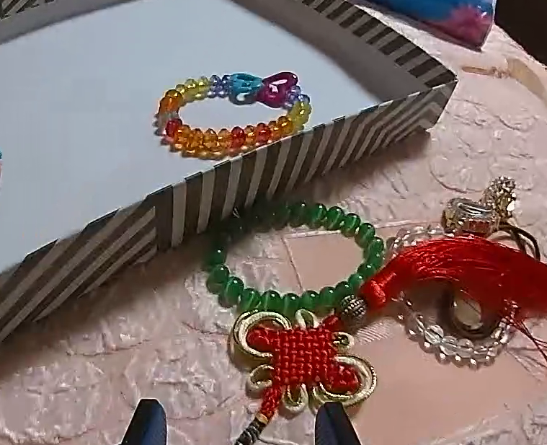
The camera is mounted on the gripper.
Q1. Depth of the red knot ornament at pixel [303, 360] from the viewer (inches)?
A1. Depth: 5.7 inches.

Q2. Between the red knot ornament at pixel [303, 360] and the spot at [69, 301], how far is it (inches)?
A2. ~3.3 inches

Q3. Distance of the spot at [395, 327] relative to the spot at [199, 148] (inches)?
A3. Straight line: 4.5 inches.

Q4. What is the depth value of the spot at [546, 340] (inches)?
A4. Close to 6.9 inches.

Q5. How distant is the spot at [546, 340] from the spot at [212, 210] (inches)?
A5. It comes to 6.3 inches.

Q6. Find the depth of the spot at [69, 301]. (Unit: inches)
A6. Maybe 5.6 inches.

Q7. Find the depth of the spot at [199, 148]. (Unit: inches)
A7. Roughly 7.8 inches from the viewpoint.

